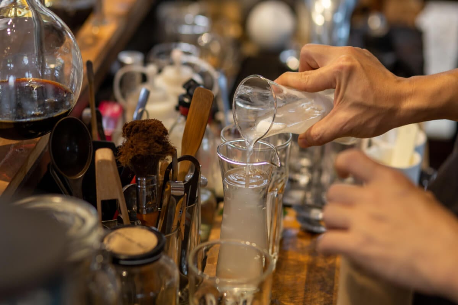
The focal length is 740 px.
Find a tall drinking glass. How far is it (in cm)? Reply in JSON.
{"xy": [273, 187], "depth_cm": 72.9}
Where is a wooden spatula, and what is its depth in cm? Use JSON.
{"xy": [195, 126], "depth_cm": 66.4}
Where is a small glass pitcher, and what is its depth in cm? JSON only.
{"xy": [277, 109], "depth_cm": 68.1}
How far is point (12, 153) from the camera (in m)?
0.668
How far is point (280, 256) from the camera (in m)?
0.772
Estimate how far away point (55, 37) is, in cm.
66.9
